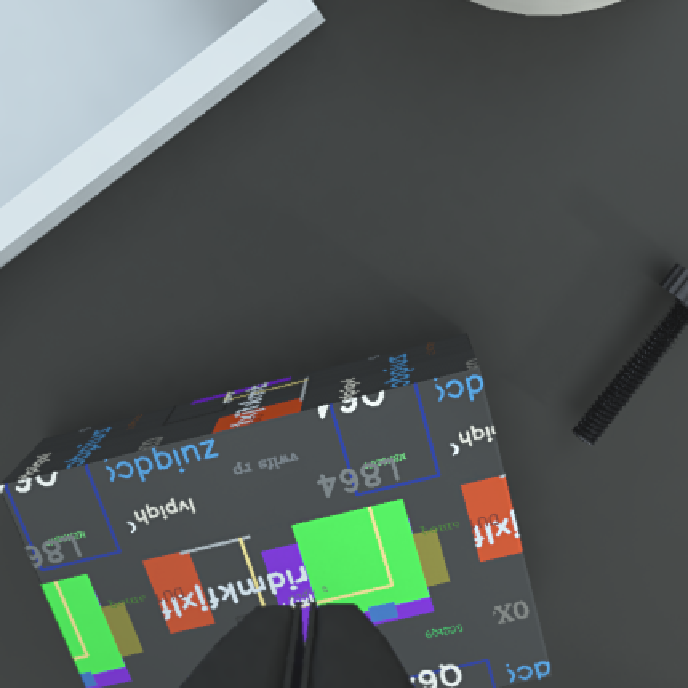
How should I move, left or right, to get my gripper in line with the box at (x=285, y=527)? left
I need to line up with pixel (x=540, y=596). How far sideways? 62 mm to the right
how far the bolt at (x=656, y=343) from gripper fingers 158 mm
